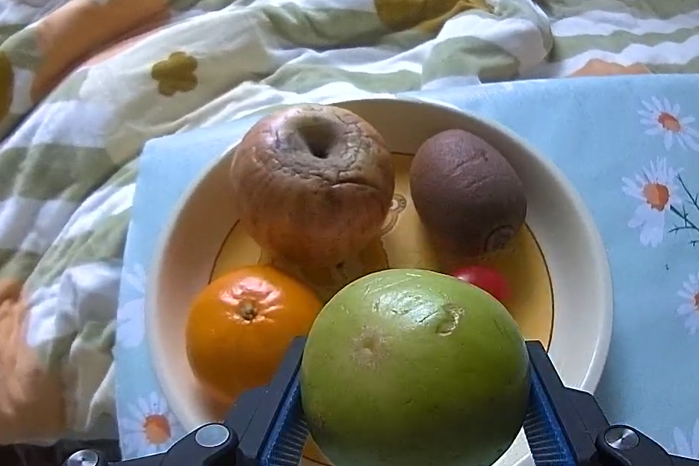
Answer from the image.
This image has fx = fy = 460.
- Hauling the kiwi over to the wrinkled brown apple near <311, 170>, which side of the kiwi is the leading side, right or left?
- Left.
- If I want to set a napkin beside the wrinkled brown apple near <311, 170> on the side away from the kiwi, which side of the wrinkled brown apple near <311, 170> is that in the image, right or left?
- Left.
- Cropping slivers off the image's upper edge, which object is lost sooner, the green apple near <415, 362> or the kiwi?
- The kiwi.
- Suppose the wrist-camera picture is spun 180 degrees. Of the green apple near <415, 362> or the kiwi, which ends up closer to the image's top?
- The green apple.
- Suppose a laser rangefinder on the camera measures both. Which reflection returns sooner, the green apple near <415, 362> or the kiwi?
- The green apple.
